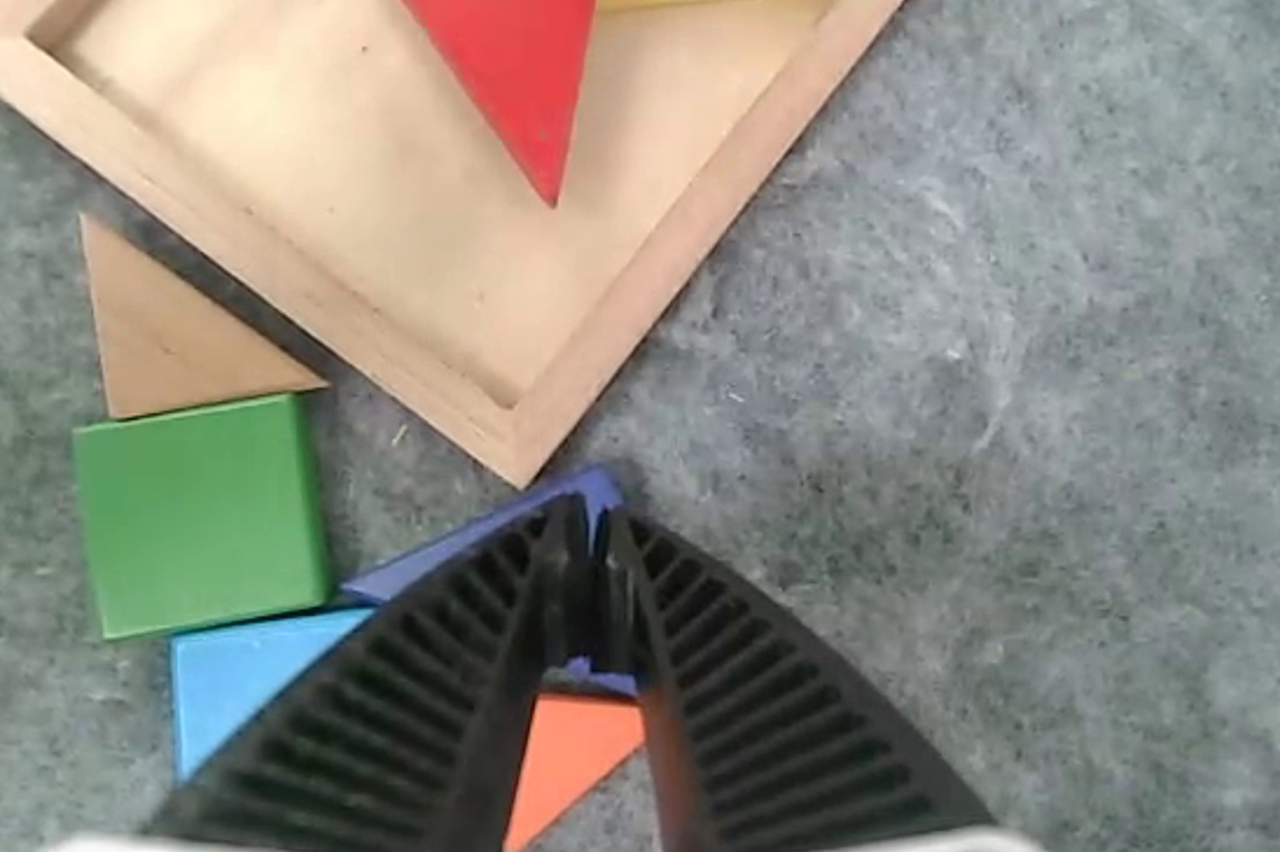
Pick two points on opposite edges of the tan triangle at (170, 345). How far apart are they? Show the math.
True span: about 2.5 cm
Edges: (119, 418), (204, 298)
Span in pixels = sqrt((204 - 119)^2 + (418 - 298)^2) = 147 px
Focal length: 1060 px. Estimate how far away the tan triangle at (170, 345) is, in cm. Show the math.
Distance from the camera = focal length * true span / span in pixels = 1060 * 2.5 / 147 = 18.0 cm
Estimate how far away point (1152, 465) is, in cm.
20.2
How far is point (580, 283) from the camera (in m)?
0.20
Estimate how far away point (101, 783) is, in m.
0.18
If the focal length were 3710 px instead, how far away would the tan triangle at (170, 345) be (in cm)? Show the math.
Distance from the camera = focal length * true span / span in pixels = 3710 * 2.5 / 147 = 63.1 cm
